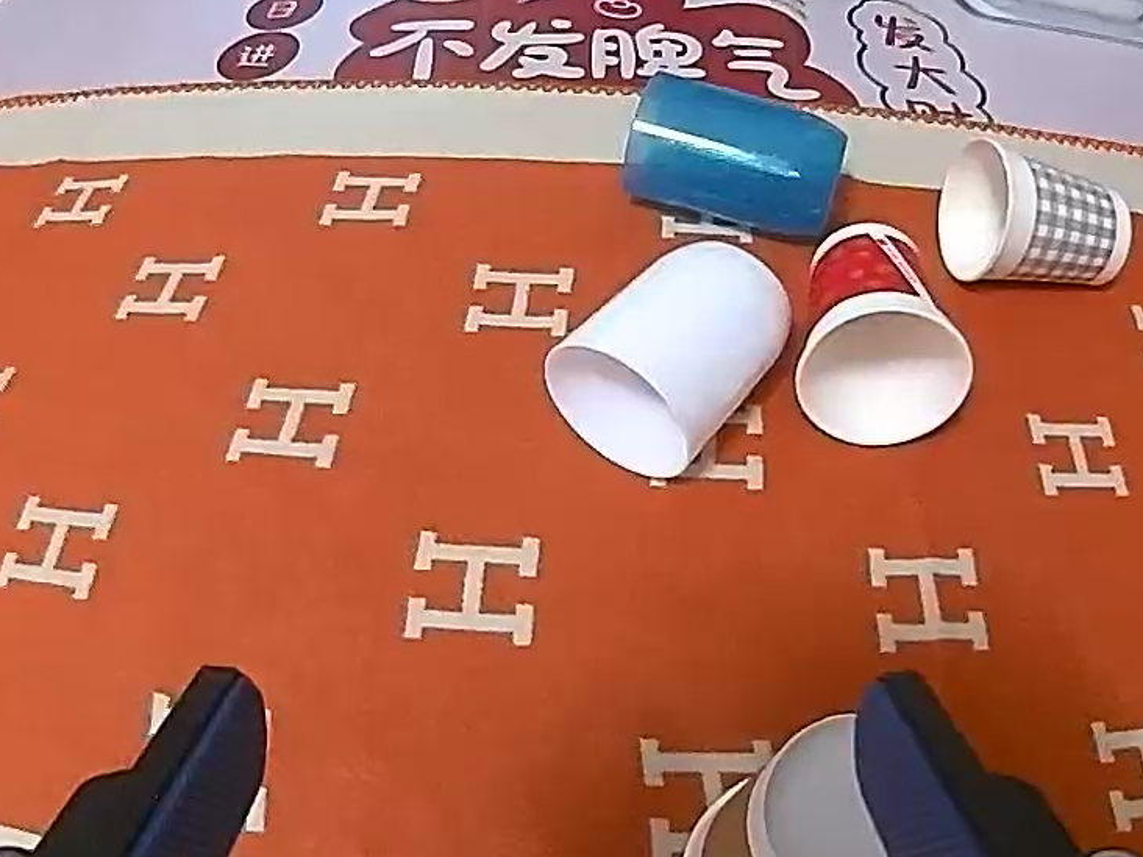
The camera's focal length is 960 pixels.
The white cup near (653,373) — how wide is it in reality?
A) 142 millimetres
B) 65 millimetres
C) 14 millimetres
D) 30 millimetres
-> B
I'm curious how long the blue tumbler near (706,149) is.
A) 203 millimetres
B) 105 millimetres
-> B
Which is nearer to the camera, would you say: the blue tumbler near (706,149) or the white cup near (653,373)?
A) the white cup
B) the blue tumbler
-> A
